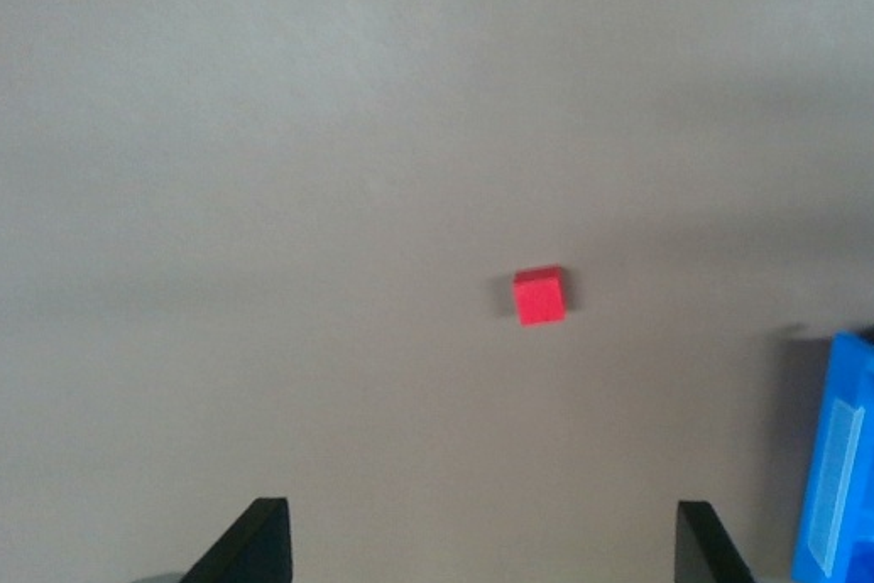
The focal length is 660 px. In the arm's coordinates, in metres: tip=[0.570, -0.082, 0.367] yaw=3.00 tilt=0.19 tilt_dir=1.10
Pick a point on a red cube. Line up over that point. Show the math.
Red cube: pixel (538, 288)
Going straight down, the gripper lands at: (542, 247)
Offset right in the image ~ -0.002 m
Offset up in the image ~ -0.028 m
Image right, in the arm's axes = (cos(yaw), sin(yaw)) = (cos(3.00), sin(3.00)) = (-0.990, 0.141)
Image up, in the arm's axes = (-sin(yaw), cos(yaw)) = (-0.141, -0.990)
Move = offset right * image right + offset up * image up = -0.002 * (-0.990, 0.141) + (-0.028) * (-0.141, -0.990) = (0.006, 0.027) m
Target = tip + move = (0.570, -0.082) + (0.006, 0.027) = (0.576, -0.055) m
Length of the move = sqrt(0.006**2 + 0.027**2) = 0.028 m
Lined up to begin with (within 0.02 m)? 0.028 >= 0.02, so no
